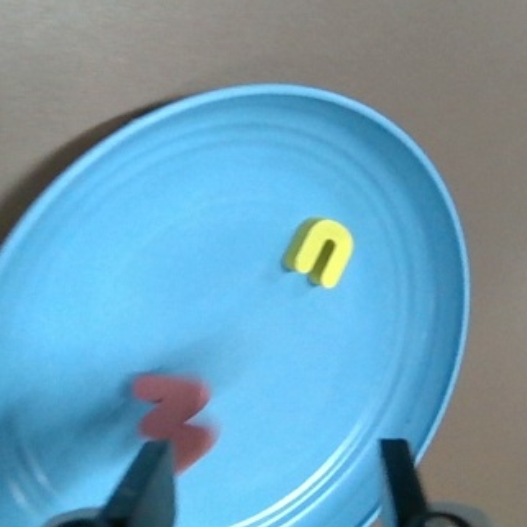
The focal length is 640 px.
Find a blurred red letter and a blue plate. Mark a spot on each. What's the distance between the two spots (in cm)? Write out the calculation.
Blurred red letter: at (171, 414), depth ≈ 21.7 cm
Blue plate: at (71, 334), depth ≈ 19.9 cm
Offset in the image plane ≈ 4.1 cm
Depth offset = 21.7 - 19.9 = 1.8 cm
Total distance = √(offset in the image plane² + depth offset²) = √(4.1² + 1.8²) = 4.5 cm
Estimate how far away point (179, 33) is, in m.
0.202
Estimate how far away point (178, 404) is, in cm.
21.8
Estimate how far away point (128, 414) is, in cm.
21.8
